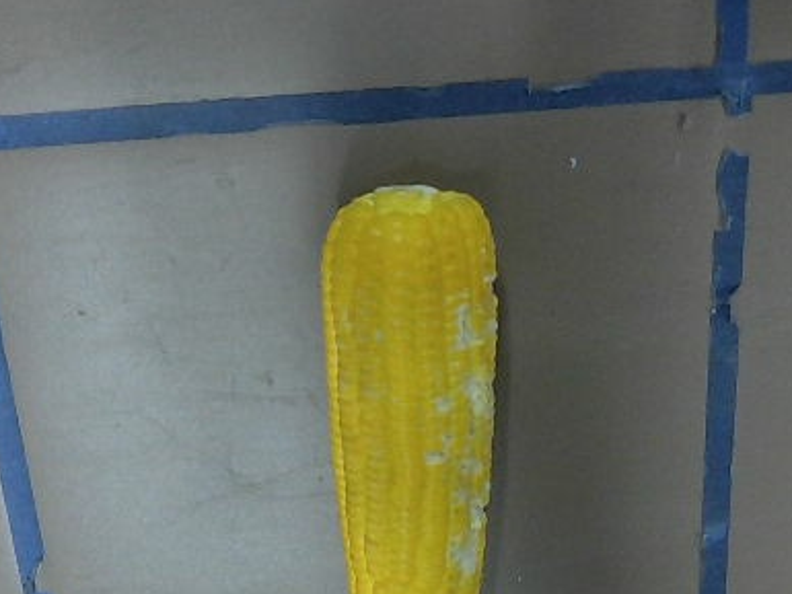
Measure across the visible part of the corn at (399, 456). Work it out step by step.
Real size ≈ 4.7 cm
Edge pixels: (334, 456), (490, 456)
Size in pixels = 490 - 334 = 156 px
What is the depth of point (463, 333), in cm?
26.6
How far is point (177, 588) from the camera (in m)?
0.339
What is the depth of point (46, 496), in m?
0.325
